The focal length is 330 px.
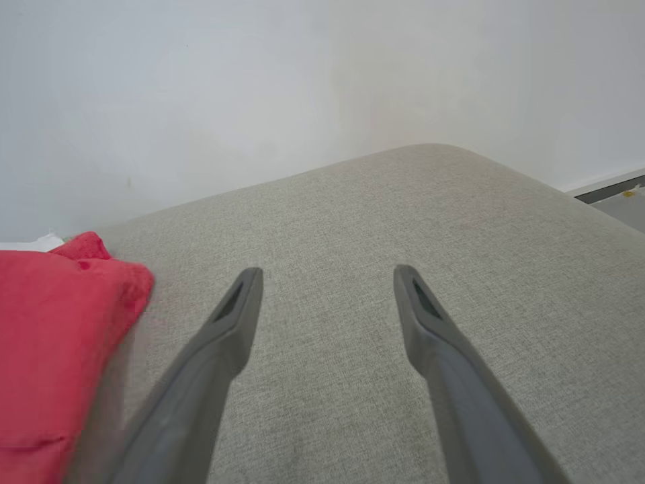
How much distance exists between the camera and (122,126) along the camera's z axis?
1.618ft

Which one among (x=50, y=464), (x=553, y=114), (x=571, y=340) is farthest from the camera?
(x=553, y=114)

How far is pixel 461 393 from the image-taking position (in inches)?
2.68

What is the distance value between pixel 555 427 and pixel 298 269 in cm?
17.6

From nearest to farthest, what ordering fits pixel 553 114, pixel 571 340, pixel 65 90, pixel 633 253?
pixel 571 340
pixel 633 253
pixel 65 90
pixel 553 114

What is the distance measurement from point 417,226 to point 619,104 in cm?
74.9

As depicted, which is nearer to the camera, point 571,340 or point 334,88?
point 571,340

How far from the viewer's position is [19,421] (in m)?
0.155

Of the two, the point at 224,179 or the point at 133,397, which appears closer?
the point at 133,397

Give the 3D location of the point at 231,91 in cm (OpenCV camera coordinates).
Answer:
(-13.7, -22.8, 50.1)

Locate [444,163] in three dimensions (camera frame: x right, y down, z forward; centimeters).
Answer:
(14.5, -9.3, 38.6)

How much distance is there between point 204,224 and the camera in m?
0.338

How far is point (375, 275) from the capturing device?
0.232 m

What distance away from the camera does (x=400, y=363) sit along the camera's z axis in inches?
6.97

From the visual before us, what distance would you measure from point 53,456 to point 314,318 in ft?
0.455

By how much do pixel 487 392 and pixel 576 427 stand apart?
0.384ft

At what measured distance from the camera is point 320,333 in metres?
0.199

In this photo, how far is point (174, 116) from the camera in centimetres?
50.1

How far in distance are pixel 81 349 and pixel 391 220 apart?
231 millimetres

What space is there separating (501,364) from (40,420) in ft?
0.739

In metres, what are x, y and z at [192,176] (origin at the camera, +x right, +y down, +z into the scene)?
(-0.213, -0.108, 0.550)

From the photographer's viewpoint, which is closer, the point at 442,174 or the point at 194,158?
the point at 442,174

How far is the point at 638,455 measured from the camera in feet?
0.400
